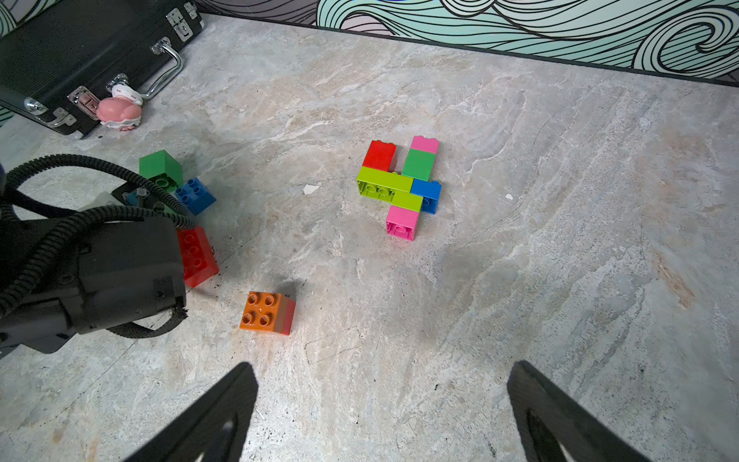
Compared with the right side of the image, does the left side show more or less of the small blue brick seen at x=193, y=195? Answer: More.
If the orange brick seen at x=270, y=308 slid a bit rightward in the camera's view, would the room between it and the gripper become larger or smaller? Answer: Smaller.
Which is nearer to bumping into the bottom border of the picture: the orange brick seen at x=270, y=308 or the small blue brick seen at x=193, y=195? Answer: The orange brick.
